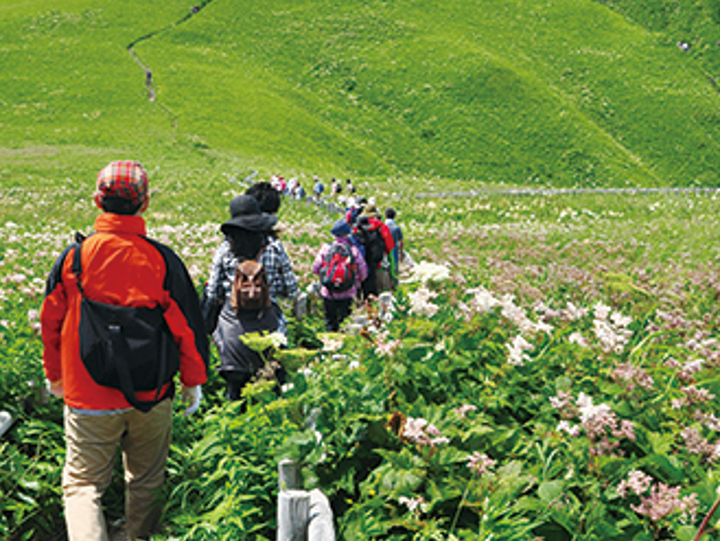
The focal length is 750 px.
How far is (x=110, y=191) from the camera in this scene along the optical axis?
5.72 meters

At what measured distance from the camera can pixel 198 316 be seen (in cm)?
612

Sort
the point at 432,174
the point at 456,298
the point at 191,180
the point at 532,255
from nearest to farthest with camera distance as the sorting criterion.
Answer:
the point at 456,298
the point at 532,255
the point at 191,180
the point at 432,174

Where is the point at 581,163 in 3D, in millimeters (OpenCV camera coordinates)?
(19082, -9259, 62108)

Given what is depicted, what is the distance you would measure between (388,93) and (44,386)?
65813 millimetres

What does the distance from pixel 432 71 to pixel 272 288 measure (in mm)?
66887

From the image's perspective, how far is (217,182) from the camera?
37148 mm

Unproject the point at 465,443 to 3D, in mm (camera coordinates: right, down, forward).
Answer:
(750, 1209, 5274)

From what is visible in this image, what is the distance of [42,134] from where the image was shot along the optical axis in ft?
164

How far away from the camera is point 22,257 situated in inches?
566

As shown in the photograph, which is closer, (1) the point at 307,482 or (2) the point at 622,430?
(2) the point at 622,430

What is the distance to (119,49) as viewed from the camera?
2716 inches

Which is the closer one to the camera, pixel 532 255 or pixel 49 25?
pixel 532 255

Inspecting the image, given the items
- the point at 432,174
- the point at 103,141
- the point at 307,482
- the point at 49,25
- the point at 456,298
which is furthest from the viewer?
the point at 49,25

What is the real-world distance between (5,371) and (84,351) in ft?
7.67

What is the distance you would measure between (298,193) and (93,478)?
29.3 meters

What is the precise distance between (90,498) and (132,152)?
42.2 m

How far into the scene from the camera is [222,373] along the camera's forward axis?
7.85m

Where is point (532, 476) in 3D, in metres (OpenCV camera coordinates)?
(1.08, 1.27, 4.61)

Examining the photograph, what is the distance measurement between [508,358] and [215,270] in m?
3.32

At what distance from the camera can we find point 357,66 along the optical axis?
74.4m

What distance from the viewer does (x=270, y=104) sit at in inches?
2450

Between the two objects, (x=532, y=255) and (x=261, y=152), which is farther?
(x=261, y=152)
